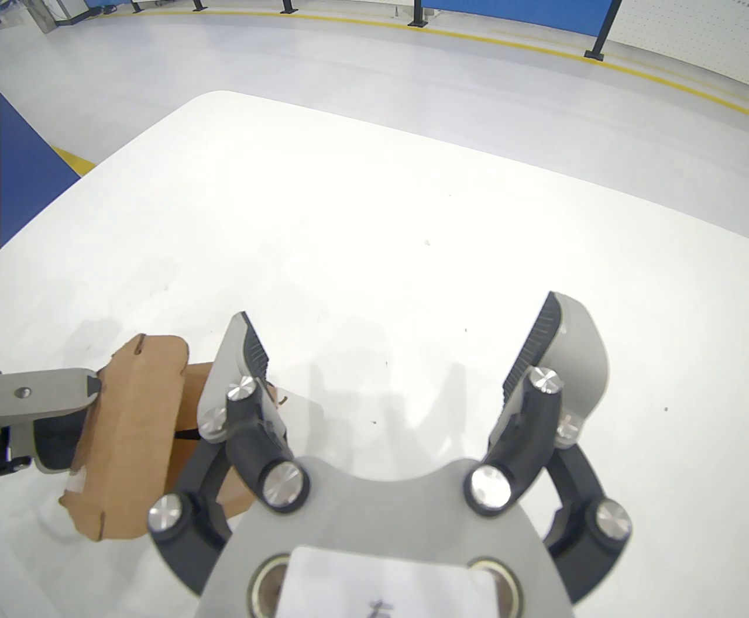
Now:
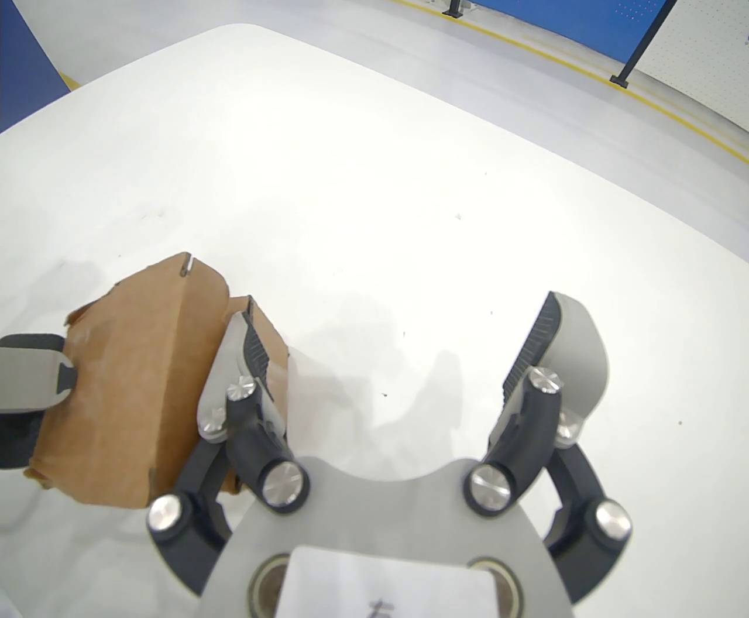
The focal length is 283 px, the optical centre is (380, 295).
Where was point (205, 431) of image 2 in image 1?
on the gripper
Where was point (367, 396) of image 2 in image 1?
[370, 414]
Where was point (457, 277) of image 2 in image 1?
[439, 291]
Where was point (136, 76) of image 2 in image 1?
[134, 156]
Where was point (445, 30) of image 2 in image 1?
[413, 41]
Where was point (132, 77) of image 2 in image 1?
[131, 158]
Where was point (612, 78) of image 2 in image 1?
[586, 54]
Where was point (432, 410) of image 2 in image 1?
[429, 418]
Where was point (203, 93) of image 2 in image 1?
[195, 162]
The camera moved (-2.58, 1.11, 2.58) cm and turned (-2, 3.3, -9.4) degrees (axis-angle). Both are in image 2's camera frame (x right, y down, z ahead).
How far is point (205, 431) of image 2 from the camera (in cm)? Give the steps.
In image 1: it moves with the camera, so can't triangulate
Estimated depth ≈ 7.5 cm
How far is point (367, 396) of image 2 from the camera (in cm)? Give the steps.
In image 1: (370, 414)
Lens distortion: small
Corrected for the turn = (370, 414) rotated by (2, -3.3, 9.4) degrees = (336, 399)
Parallax in x = 336 - 367 = -31 px
Pixels from centre = 336 - 380 = -44 px
Depth = (focal length * move right - pixels from centre * move ahead) / parallax = (283 * (-2.58) - (-44) * 2.58) / (-31) = (-730.14 - (-113.52)) / (-31) = -616.62 / (-31) = 19.9 cm
